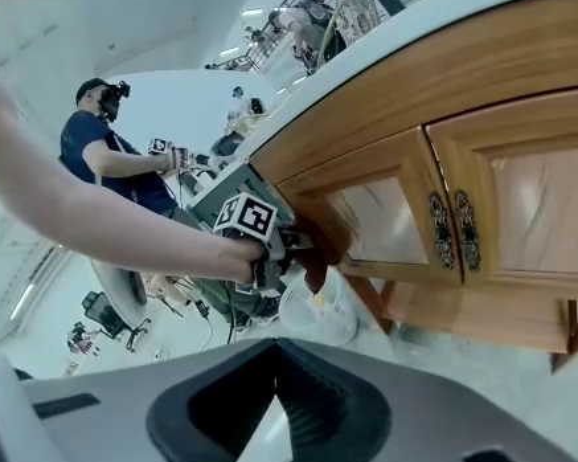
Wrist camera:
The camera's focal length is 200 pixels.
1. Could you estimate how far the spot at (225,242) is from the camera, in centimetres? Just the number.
29.3
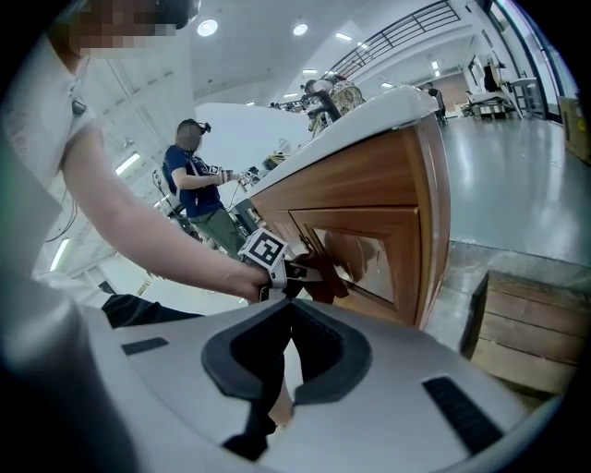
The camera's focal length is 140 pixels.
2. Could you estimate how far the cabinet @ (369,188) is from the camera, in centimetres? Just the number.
12.3
